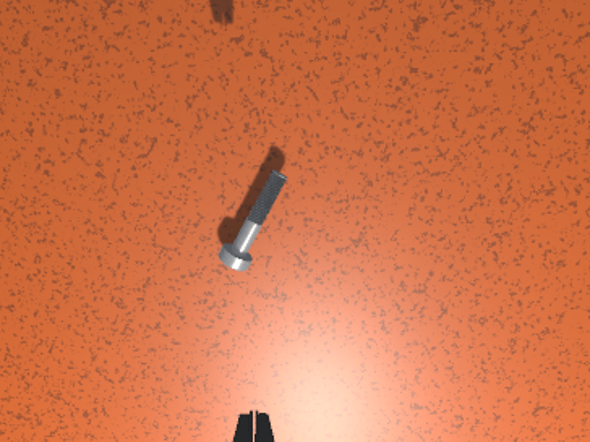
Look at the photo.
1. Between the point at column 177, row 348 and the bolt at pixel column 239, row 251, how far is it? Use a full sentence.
The point at column 177, row 348 lies at a distance from the bolt at pixel column 239, row 251 of about 8.4 cm.
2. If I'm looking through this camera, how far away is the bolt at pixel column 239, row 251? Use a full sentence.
The bolt at pixel column 239, row 251 sits 23.0 cm from the camera.
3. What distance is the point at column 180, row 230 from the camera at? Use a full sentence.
Measured from the camera, the point at column 180, row 230 is 24.1 cm away.
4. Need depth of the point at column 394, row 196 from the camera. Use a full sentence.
The picture puts the point at column 394, row 196 at a depth of 23.9 cm.
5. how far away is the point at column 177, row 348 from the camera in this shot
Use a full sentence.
The picture puts the point at column 177, row 348 at a depth of 25.9 cm.
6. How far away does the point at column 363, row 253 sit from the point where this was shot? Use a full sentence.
The camera sees the point at column 363, row 253 at a depth of 24.7 cm.
